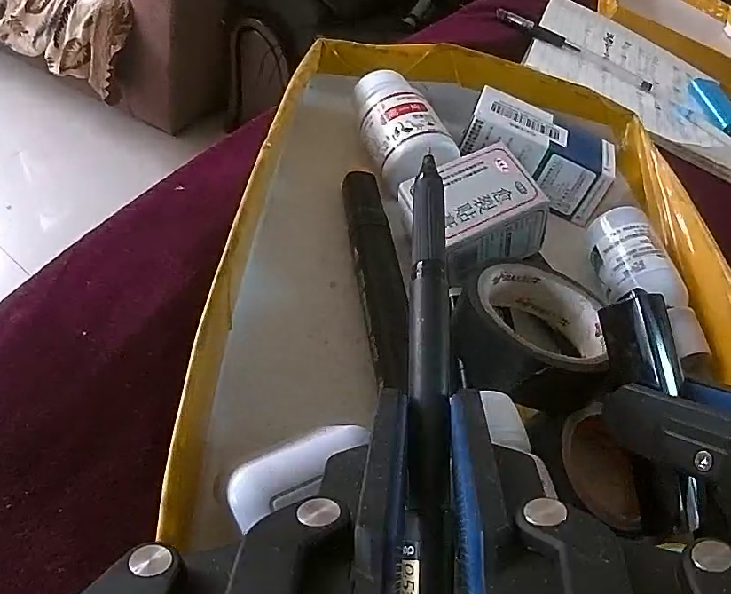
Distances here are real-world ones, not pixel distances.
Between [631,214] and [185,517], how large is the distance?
20.8 centimetres

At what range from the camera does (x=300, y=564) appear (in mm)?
72

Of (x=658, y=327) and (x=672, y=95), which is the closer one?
(x=658, y=327)

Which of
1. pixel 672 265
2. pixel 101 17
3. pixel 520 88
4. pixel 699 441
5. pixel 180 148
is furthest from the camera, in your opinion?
pixel 180 148

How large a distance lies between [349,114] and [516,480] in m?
0.213

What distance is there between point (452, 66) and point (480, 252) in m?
0.124

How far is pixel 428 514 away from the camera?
106mm

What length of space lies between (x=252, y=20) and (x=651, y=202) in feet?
4.091

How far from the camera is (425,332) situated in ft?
0.418

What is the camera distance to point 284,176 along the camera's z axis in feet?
0.719

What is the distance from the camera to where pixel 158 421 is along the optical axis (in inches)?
6.29

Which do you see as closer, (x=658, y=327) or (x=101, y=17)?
(x=658, y=327)

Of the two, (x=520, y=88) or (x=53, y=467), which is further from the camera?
(x=520, y=88)

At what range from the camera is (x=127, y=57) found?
126.2 centimetres

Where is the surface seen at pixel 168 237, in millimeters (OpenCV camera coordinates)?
(-78, -23, 206)

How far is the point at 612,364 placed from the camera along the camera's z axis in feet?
0.538

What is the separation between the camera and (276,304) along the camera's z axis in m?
0.185

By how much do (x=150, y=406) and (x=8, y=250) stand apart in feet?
4.137

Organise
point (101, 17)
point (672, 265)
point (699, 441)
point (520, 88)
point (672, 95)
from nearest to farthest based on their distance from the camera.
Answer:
1. point (699, 441)
2. point (672, 265)
3. point (520, 88)
4. point (672, 95)
5. point (101, 17)

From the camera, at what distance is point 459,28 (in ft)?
1.267

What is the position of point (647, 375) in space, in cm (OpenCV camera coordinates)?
(8.9, 2.6, 15.6)

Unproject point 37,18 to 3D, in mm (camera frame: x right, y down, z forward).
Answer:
(-1024, -810, 1275)
